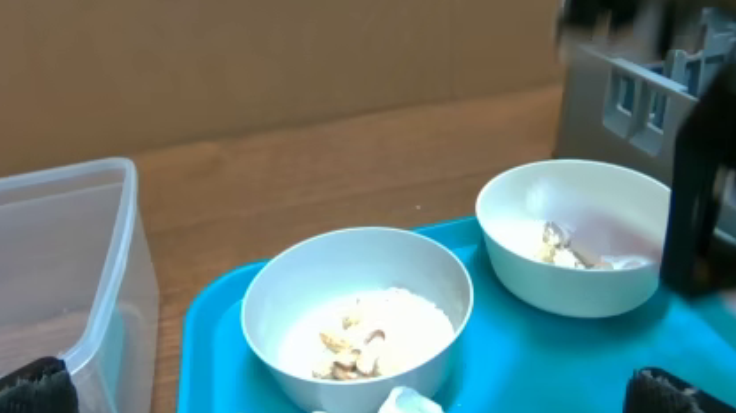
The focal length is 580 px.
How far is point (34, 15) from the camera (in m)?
0.536
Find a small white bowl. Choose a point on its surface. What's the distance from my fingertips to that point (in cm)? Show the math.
Where the fingertips would meet: at (345, 390), depth ≈ 9.5 cm
Small white bowl: at (352, 261), depth ≈ 35.6 cm
Ahead = object depth − fingertip depth = 35.6 − 9.5 = 26.1 cm
Right of the fingertips ≈ 0.2 cm
Down from the fingertips ≈ 1.2 cm
Straight-line distance = √(ahead² + right² + down²) = √(26.1² + 0.2² + 1.2²) = 26.1 cm
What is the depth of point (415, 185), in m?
0.488
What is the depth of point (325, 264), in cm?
35.2
